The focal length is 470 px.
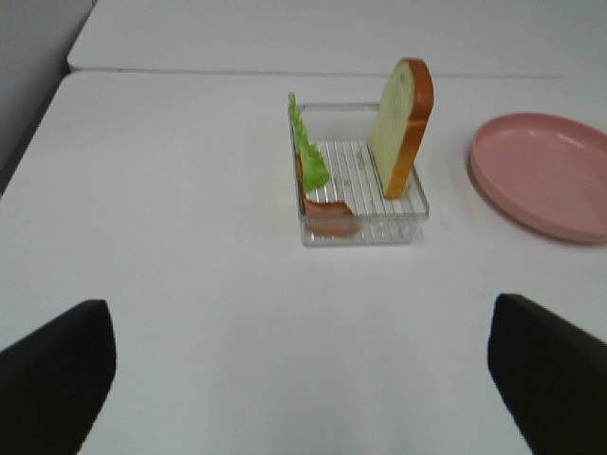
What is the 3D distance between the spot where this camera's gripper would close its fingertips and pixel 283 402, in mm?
293

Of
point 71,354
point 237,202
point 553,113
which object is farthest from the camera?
point 553,113

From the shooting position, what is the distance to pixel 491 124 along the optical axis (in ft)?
2.019

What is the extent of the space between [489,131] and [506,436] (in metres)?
0.378

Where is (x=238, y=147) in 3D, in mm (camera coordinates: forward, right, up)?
(599, -81, 76)

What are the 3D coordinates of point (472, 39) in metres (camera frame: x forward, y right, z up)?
(0.827, 0.300, 0.293)

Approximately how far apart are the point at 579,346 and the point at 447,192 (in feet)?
1.603

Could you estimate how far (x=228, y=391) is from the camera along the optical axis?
38.7cm

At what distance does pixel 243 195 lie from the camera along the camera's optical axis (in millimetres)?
542

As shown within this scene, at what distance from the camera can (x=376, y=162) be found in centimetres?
58.0

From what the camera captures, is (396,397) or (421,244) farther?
(421,244)

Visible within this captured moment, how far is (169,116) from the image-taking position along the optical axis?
24.99 inches

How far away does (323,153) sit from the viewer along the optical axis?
0.600 metres

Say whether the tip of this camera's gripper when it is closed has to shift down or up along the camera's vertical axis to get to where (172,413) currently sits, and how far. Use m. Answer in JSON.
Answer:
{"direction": "down", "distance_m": 0.132}

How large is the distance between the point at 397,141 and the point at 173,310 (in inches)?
11.29

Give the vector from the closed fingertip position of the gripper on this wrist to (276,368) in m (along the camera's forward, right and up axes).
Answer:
(0.282, -0.022, -0.107)

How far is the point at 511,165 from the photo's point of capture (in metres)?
0.594

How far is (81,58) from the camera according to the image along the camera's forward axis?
720mm

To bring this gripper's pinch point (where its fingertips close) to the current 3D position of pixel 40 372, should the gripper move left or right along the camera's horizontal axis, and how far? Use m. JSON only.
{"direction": "left", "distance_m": 0.049}

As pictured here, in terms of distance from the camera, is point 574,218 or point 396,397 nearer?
point 396,397

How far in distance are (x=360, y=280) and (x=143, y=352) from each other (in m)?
0.212

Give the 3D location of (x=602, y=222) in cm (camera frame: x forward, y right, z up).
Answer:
(53.5, 34.0, -1.8)

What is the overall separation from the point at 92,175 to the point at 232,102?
0.217 metres

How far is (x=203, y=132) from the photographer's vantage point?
61.5cm

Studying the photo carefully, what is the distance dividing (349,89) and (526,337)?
0.633m

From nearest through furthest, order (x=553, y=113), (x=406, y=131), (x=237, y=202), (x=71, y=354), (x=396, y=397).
(x=71, y=354), (x=396, y=397), (x=406, y=131), (x=237, y=202), (x=553, y=113)

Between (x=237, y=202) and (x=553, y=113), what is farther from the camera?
(x=553, y=113)
